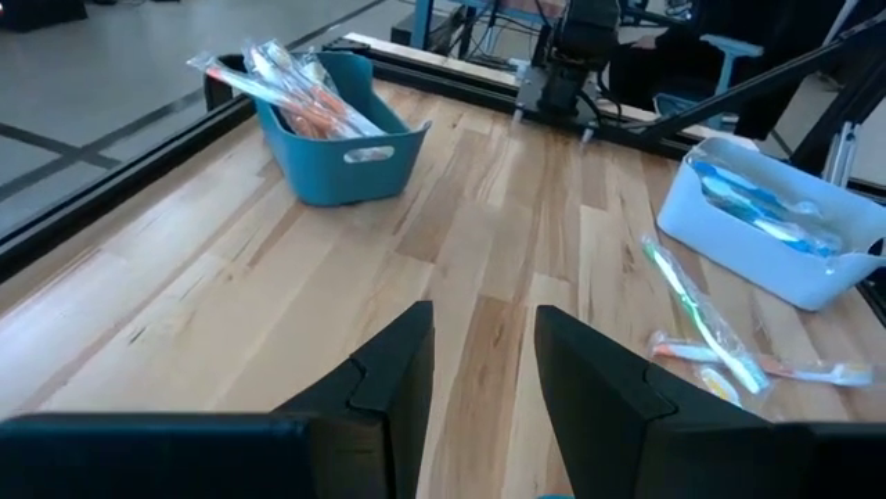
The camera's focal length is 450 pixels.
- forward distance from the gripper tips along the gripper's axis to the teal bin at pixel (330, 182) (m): 0.316
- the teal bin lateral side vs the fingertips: left
